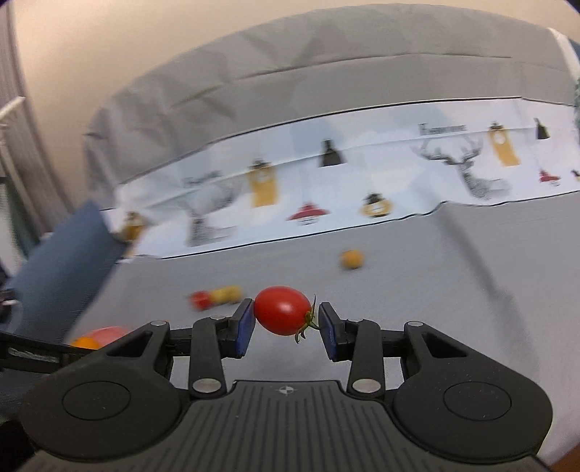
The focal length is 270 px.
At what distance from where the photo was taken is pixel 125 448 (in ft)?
0.106

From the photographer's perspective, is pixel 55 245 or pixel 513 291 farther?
pixel 55 245

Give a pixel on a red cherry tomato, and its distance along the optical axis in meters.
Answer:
(283, 309), 0.129 meters

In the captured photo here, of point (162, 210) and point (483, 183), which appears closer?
point (483, 183)

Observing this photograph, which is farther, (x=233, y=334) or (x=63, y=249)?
(x=63, y=249)

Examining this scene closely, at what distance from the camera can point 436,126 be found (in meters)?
0.536

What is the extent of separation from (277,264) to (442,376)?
397 millimetres

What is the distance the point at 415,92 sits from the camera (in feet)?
1.705

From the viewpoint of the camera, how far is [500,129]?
0.473 metres

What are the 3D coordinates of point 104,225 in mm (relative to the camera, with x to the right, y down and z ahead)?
(-462, -45, 572)

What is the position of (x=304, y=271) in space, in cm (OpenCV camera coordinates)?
(2.6, 4.2, 41.7)

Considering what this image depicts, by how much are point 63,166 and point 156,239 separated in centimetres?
72.1

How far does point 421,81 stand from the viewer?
1.664 ft

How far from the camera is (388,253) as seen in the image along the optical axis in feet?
1.284

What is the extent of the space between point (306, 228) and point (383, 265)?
7.09 inches

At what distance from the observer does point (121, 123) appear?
58.4 centimetres

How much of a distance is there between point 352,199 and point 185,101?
452 mm

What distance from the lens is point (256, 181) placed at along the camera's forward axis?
2.035 ft
